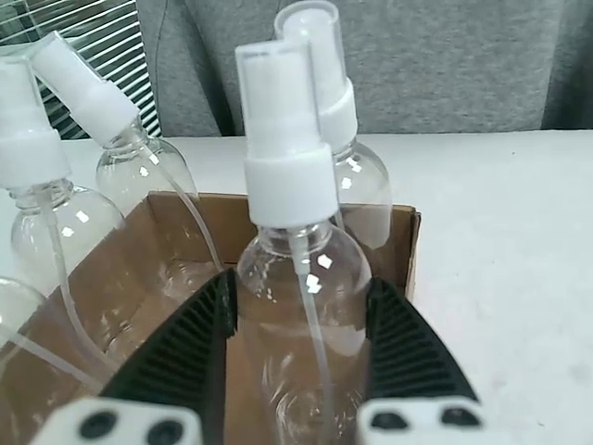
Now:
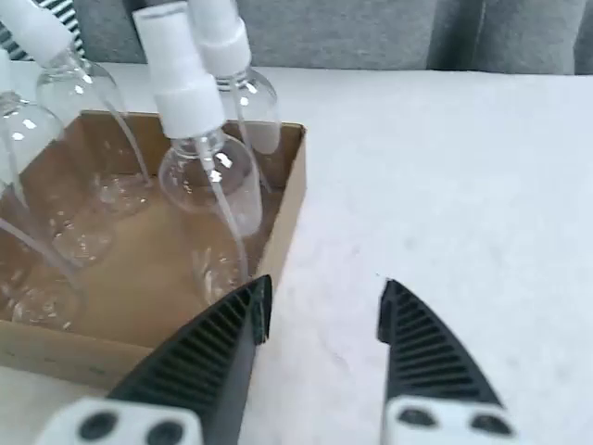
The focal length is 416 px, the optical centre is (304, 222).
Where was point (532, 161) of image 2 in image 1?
out of view
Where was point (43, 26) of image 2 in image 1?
[104, 100]
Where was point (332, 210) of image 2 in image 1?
[451, 315]
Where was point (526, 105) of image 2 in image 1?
out of view
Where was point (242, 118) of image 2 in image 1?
[341, 203]
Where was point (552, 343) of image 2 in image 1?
out of view
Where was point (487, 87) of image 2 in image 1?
out of view
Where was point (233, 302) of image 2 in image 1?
on the gripper
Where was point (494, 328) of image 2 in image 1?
out of view
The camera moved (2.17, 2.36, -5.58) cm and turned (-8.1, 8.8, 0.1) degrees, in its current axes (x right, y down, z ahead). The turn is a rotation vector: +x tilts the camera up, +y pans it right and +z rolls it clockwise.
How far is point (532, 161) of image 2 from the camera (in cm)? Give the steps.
In image 1: out of view, so can't triangulate
Estimated depth ≈ 29.7 cm
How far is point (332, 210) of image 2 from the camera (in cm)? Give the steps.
In image 1: (451, 315)
Lens distortion: small
Without the rotation = (451, 315) rotated by (8.1, -8.8, -0.1) degrees = (380, 252)
Disparity in x = 380 − 332 = 48 px
Pixels from centre = 380 − 304 = 76 px
Depth = (focal length × move right − pixels from centre × move ahead) / disparity = (416 × 2.17 − 76 × (-5.58)) / 48 = (902.72 − (-424.08)) / 48 = 1326.8 / 48 = 27.6 cm
